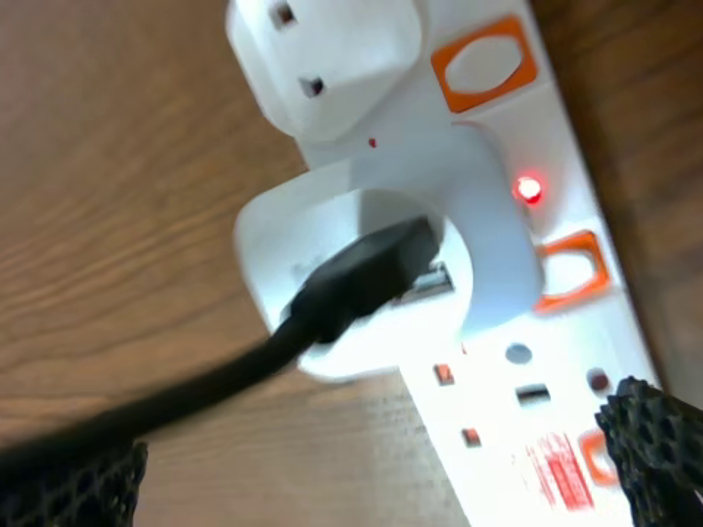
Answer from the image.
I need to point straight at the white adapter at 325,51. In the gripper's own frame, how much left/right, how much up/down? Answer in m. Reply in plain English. Move 0.007 m left and 0.069 m up.
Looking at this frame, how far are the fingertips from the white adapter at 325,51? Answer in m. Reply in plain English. Around 0.088 m to the white adapter at 325,51.
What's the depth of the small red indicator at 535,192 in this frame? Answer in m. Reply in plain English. Around 0.113 m.
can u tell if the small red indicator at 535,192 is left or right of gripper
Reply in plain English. Right, as far as I can tell.
